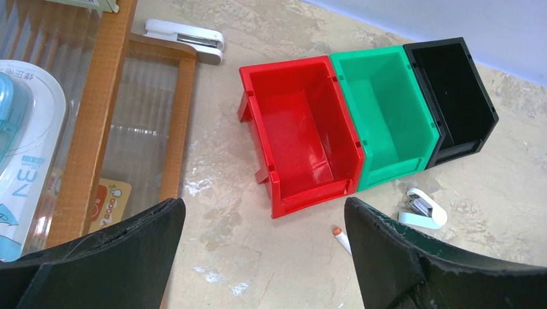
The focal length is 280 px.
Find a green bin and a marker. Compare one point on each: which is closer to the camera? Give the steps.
Green bin: at (397, 131), depth ≈ 42.6 cm
Marker: at (338, 233), depth ≈ 38.2 cm
Comparison: 38.2 < 42.6
Closer: marker
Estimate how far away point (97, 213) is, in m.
0.293
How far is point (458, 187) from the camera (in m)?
0.458
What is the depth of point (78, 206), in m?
0.179
